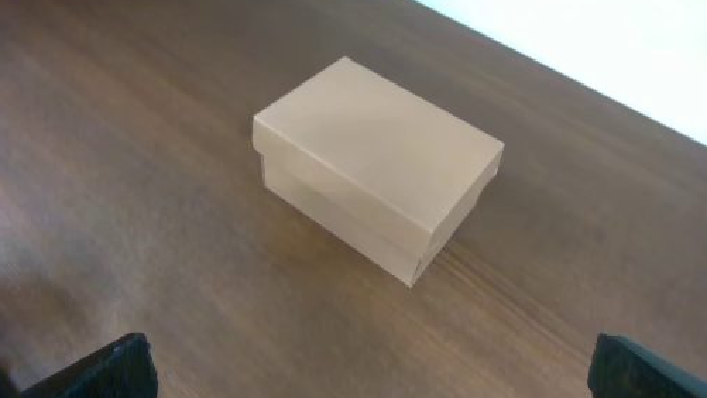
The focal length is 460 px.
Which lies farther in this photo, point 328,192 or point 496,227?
point 496,227

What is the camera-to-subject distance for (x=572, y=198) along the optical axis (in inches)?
20.97

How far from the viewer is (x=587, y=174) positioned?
56.0 cm

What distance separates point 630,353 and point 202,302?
390 mm

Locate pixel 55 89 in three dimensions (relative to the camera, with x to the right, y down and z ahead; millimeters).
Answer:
(-362, -134, 571)

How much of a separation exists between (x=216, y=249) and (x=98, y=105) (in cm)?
26.0

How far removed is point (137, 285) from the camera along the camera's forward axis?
42.3 cm

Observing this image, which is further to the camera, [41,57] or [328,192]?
[41,57]

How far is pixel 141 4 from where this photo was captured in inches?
27.57

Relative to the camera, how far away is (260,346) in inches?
15.66

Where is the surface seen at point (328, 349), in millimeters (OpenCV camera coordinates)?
(-21, 130, 401)

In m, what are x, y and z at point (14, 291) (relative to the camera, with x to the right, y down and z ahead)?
(-0.293, 0.080, 0.410)

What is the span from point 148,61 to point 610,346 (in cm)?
65.7

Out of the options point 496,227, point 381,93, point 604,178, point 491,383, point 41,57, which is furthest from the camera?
point 41,57

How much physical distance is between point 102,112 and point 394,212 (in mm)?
394

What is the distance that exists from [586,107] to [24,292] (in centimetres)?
69.7

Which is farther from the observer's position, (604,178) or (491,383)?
(604,178)

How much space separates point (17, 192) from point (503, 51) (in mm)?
665

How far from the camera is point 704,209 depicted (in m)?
0.54

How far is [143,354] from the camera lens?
0.309 feet

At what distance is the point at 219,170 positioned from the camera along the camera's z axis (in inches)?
20.25

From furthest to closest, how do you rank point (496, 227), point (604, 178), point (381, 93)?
point (604, 178) → point (496, 227) → point (381, 93)

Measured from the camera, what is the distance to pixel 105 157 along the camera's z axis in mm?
512
